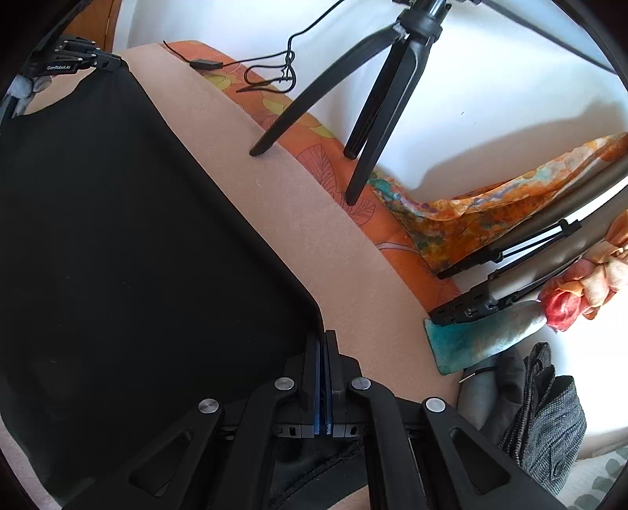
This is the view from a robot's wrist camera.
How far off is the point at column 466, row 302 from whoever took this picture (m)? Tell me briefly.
Its depth is about 0.168 metres.

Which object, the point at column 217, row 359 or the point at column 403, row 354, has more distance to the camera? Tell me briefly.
My answer is the point at column 403, row 354.

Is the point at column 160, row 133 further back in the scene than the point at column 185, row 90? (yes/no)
no

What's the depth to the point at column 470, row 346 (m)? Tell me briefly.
Maybe 0.169 metres.

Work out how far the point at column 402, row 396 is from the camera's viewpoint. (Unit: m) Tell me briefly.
Looks like 0.161 metres.

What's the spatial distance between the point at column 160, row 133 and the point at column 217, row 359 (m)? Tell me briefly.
I get 0.188 metres.

